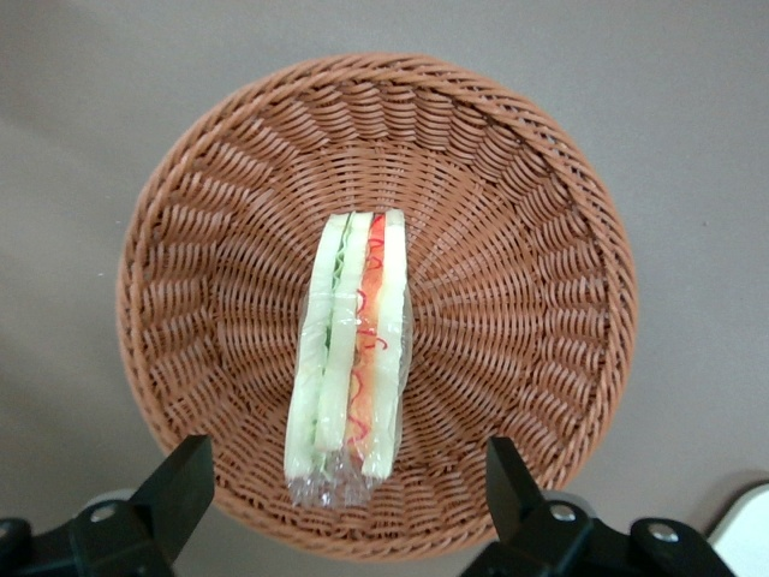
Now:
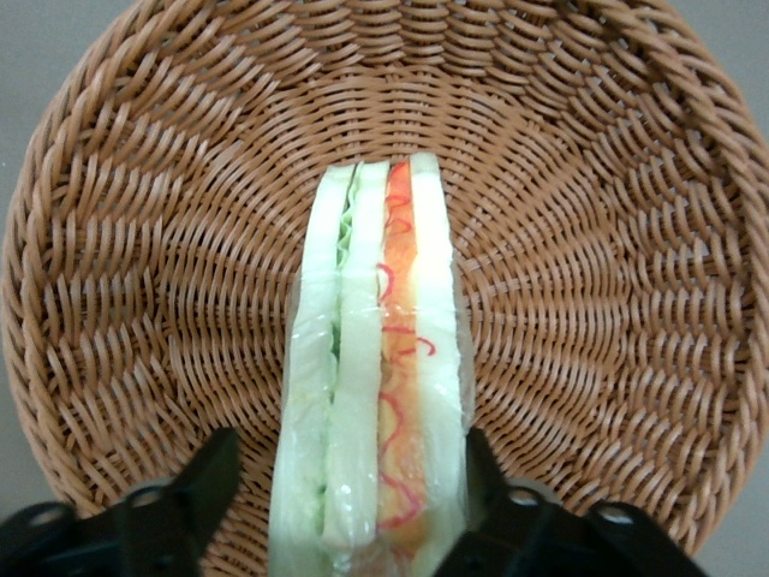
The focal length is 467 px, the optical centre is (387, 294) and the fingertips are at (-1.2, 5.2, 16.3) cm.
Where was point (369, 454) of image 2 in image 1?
[342, 403]
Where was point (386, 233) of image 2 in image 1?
[364, 268]
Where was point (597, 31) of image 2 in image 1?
[512, 137]
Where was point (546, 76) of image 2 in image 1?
[484, 157]
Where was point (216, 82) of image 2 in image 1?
[257, 154]
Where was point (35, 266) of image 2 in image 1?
[139, 276]
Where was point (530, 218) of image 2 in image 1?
[471, 254]
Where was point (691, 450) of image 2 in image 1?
[568, 420]
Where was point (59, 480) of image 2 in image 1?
[150, 414]
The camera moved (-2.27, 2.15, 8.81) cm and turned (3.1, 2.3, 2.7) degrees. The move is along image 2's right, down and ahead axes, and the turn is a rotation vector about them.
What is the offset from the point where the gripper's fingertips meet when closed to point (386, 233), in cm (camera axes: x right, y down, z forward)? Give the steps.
Match in image 1: (364, 268)
Lens distortion: small
Corrected for the turn = (364, 268) rotated by (-3.1, -2.3, -2.7) degrees = (345, 295)
Disparity in y = 295 − 233 = 62 px
Pixels from centre = 295 − 294 = 1 px
Depth = (focal length × move down − pixels from centre × move ahead) ÷ disparity = (467 × 2.15 − 1 × 8.81) ÷ 62 = (1004.05 − 8.81) ÷ 62 = 995.24 ÷ 62 = 16.1 cm
Right of the camera = (x − centre x) × depth ÷ focal length = (386 − 387) × 16.1 ÷ 467 = 0.0 cm
Down from the camera = (y − centre y) × depth ÷ focal length = (233 − 294) × 16.1 ÷ 467 = -2.1 cm
From the fingertips = (right, down, depth) − fingertips = (0.0, -2.1, 16.1) − (-1.2, 5.2, 16.3) = (1.2, -7.3, -0.2) cm
Between the fingers? no
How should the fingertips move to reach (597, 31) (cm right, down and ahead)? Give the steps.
Match in image 1: (512, 137)
Lens distortion: small
Corrected for the turn = (512, 137) rotated by (-3.1, -2.3, -2.7) degrees = (483, 161)
Disparity in y = 161 − 31 = 130 px
Pixels from centre = 161 − 294 = -133 px
Depth = (focal length × move down − pixels from centre × move ahead) ÷ disparity = (467 × 2.15 − (-133) × 8.81) ÷ 130 = (1004.05 − (-1171.73)) ÷ 130 = 2175.78 ÷ 130 = 16.7 cm
Right of the camera = (x − centre x) × depth ÷ focal length = (597 − 387) × 16.7 ÷ 467 = 7.5 cm
Down from the camera = (y − centre y) × depth ÷ focal length = (31 − 294) × 16.7 ÷ 467 = -9.4 cm
From the fingertips = (right, down, depth) − fingertips = (7.5, -9.4, 16.7) − (-1.2, 5.2, 16.3) = (8.7, -14.6, 0.4) cm
Between the fingers? no
